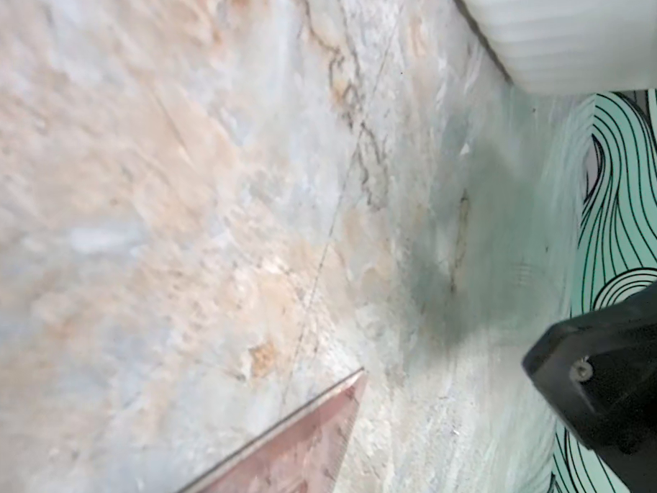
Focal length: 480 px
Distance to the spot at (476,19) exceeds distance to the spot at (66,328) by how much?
0.126 m
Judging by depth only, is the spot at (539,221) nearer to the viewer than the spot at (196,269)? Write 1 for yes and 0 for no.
0
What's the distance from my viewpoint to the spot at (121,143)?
0.065 m
